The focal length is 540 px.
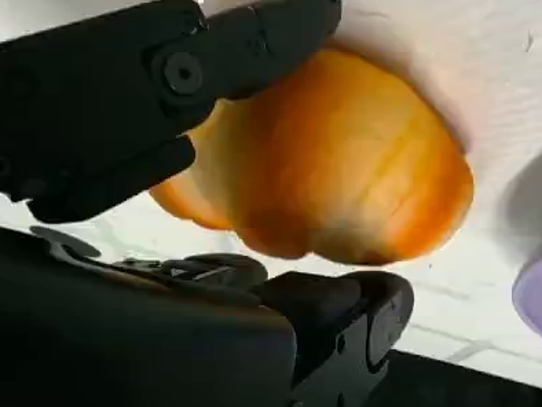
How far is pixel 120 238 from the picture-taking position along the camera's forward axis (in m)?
0.39

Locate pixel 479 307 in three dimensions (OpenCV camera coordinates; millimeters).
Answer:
(116, 58, 295)

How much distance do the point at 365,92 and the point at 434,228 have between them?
0.05 m

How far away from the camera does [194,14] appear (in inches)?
3.35

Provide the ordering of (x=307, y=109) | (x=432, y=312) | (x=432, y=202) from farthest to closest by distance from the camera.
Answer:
(x=432, y=312)
(x=432, y=202)
(x=307, y=109)

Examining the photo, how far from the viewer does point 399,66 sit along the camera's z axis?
0.465 ft

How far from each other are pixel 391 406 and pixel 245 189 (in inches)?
24.15

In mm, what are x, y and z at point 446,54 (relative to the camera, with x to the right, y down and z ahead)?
(44, -38, 132)

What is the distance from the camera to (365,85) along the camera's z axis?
12.2cm

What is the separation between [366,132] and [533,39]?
0.04 m

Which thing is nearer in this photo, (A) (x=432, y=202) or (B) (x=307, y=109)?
(B) (x=307, y=109)

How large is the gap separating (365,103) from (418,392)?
63.3 cm

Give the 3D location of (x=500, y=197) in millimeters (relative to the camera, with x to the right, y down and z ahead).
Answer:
(80, -2, 184)

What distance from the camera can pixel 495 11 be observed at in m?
0.12

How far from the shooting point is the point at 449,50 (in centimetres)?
13.1

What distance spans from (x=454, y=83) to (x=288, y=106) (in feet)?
0.17

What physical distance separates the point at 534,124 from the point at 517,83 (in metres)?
0.02

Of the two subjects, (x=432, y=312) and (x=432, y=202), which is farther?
(x=432, y=312)

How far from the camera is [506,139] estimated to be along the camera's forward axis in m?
0.15

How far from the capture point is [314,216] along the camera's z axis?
0.431ft

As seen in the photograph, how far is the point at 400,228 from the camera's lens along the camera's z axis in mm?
143

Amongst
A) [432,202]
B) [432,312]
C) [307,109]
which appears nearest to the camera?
[307,109]
